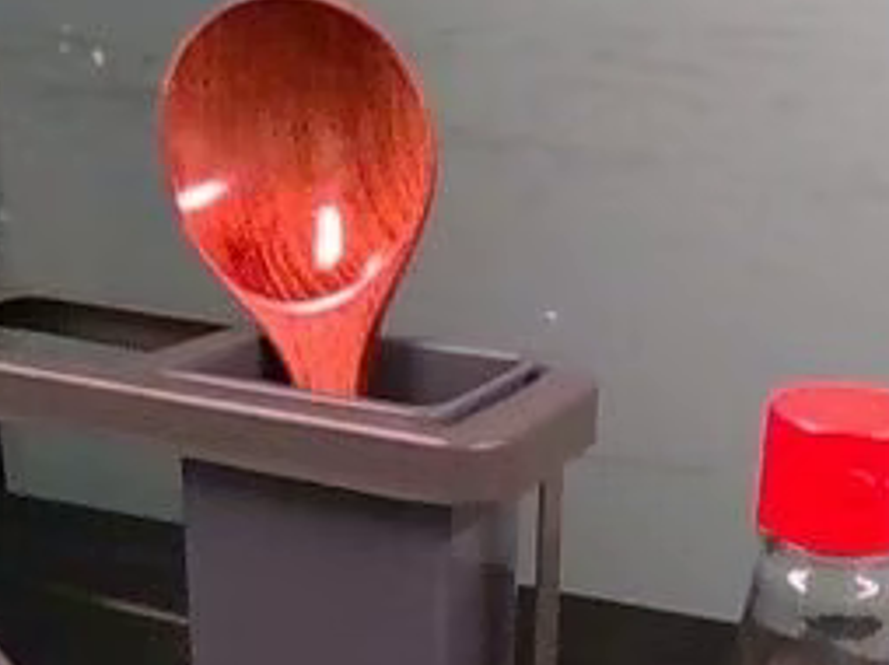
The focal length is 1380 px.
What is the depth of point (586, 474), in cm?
88.4
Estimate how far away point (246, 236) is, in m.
0.300
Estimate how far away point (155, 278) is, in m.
0.942
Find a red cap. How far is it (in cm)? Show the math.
Location: (845, 442)
Edge pixels: (839, 556), (855, 385)
Size in the image = sqrt((855 - 839)^2 + (556 - 385)^2) = 172 px
True size ≈ 3.1 cm
Distance from the camera = focal length * true size / size in the image = 1380 * 3.1 / 172 = 24.9 cm
